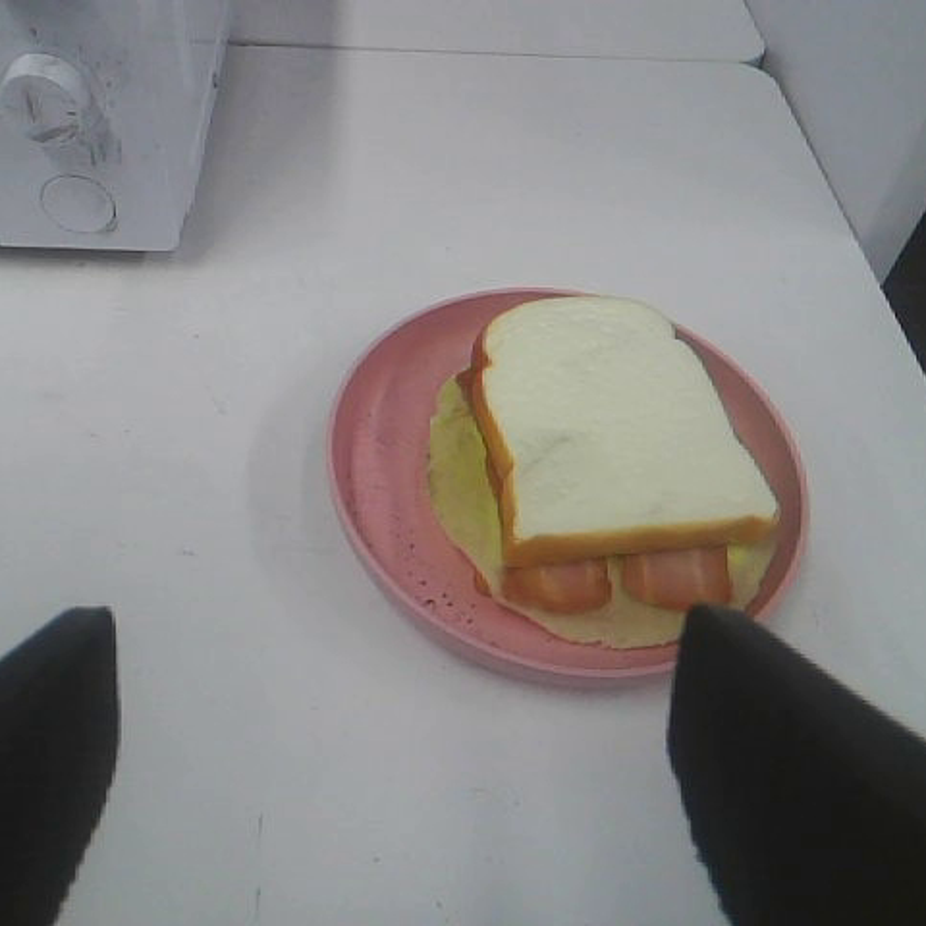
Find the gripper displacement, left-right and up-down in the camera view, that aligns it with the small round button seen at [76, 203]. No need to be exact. left 15 centimetres, up 0 centimetres
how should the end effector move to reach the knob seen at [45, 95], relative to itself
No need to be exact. left 15 centimetres, up 6 centimetres, forward 35 centimetres
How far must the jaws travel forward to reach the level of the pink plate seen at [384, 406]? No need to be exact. about 33 centimetres
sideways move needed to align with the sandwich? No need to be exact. right 8 centimetres
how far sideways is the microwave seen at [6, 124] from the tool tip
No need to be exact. left 18 centimetres
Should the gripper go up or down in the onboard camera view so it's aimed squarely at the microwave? up
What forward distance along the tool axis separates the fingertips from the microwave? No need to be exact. about 38 centimetres
